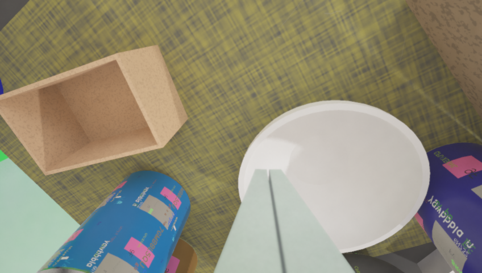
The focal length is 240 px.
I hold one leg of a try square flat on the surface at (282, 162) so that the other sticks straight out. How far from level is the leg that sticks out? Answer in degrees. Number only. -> 64
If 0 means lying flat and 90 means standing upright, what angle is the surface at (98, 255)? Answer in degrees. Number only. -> 90
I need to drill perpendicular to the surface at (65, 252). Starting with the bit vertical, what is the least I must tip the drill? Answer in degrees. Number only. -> 90
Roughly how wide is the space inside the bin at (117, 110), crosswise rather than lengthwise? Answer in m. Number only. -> 0.06
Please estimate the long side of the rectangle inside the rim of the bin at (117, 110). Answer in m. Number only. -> 0.10
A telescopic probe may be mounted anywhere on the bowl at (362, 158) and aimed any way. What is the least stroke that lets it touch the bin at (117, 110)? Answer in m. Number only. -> 0.05
